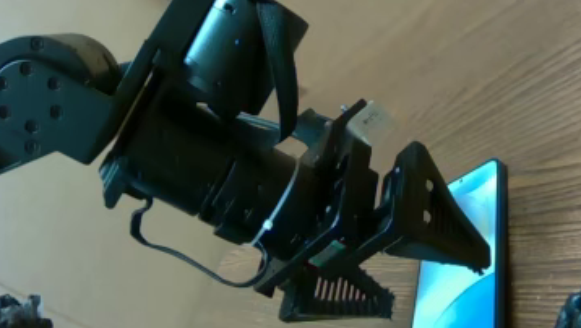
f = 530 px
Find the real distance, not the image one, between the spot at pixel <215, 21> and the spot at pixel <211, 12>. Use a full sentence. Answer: From the spot at pixel <215, 21> to the spot at pixel <211, 12> it is 6 millimeters.
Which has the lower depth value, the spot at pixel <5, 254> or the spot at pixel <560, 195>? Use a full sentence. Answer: When the spot at pixel <5, 254> and the spot at pixel <560, 195> are compared by distance to the camera, the closer is the spot at pixel <560, 195>.
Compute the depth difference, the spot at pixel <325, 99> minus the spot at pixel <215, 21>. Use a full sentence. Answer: The front-to-back separation from the spot at pixel <215, 21> back to the spot at pixel <325, 99> is 717 millimeters.
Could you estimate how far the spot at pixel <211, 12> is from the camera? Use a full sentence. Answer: The distance from the camera to the spot at pixel <211, 12> is 260 millimeters.
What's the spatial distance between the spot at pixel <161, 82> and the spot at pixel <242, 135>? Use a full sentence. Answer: From the spot at pixel <161, 82> to the spot at pixel <242, 135> it is 52 millimeters.
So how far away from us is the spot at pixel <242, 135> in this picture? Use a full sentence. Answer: The spot at pixel <242, 135> sits 291 millimeters from the camera.
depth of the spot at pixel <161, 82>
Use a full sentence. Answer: The spot at pixel <161, 82> appears at a camera distance of 272 millimeters.
